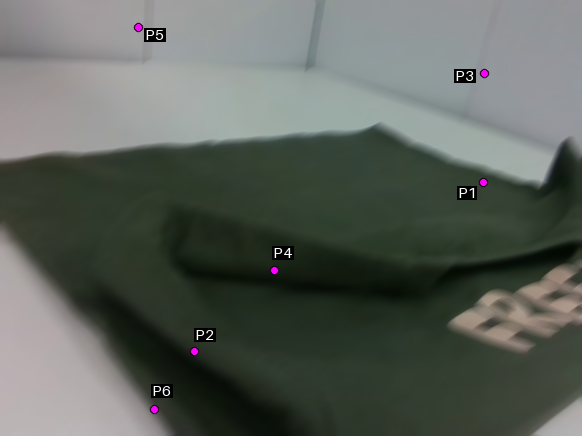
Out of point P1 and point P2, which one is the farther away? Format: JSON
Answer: {"answer": "point P1"}
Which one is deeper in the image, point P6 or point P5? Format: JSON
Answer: {"answer": "point P5"}
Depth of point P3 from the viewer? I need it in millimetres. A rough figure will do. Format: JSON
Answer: {"answer_mm": 938}
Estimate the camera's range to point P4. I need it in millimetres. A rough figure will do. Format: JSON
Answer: {"answer_mm": 336}
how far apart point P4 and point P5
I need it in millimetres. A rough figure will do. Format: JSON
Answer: {"answer_mm": 742}
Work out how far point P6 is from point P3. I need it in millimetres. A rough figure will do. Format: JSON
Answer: {"answer_mm": 868}
